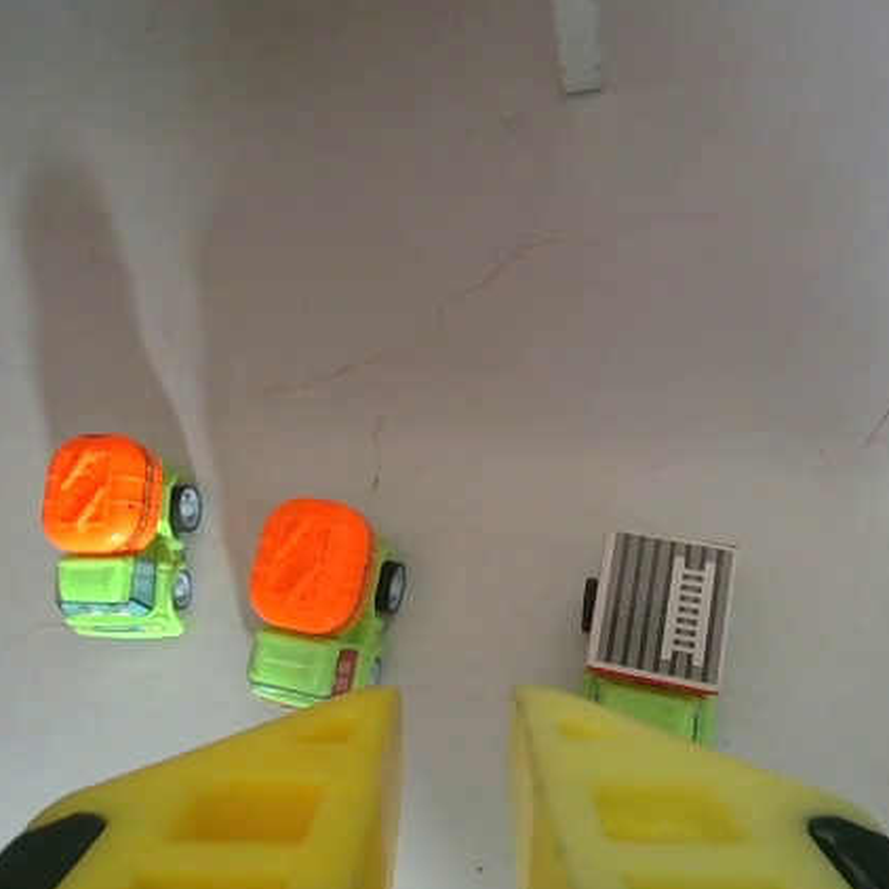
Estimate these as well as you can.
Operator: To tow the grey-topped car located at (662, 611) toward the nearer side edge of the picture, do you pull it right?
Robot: yes
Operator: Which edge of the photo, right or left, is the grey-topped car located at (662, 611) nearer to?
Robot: right
